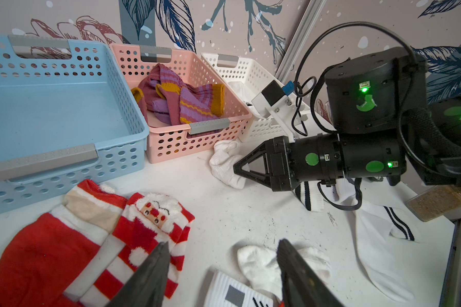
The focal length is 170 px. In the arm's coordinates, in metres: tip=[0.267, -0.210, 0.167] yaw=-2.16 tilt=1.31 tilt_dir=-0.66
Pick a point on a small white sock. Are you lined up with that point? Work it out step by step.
Small white sock: pixel (261, 263)
Going straight down, the gripper lands at: (182, 302)
Offset right in the picture ~ 0.091 m
Offset up in the picture ~ 0.037 m
Picture right, in the arm's axes = (cos(yaw), sin(yaw)) = (cos(-2.16), sin(-2.16)) = (-0.556, -0.831)
Picture up, in the arm's axes = (-sin(yaw), cos(yaw)) = (0.831, -0.556)
Move = offset right * picture right + offset up * picture up = 0.091 * (-0.556, -0.831) + 0.037 * (0.831, -0.556) = (-0.020, -0.096) m
Goal = tip + move = (0.267, -0.210) + (-0.020, -0.096) = (0.247, -0.306) m
Distance to move = sqrt((-0.020)**2 + (-0.096)**2) = 0.098 m
Lined up (within 0.02 m)? 0.098 >= 0.02, so no
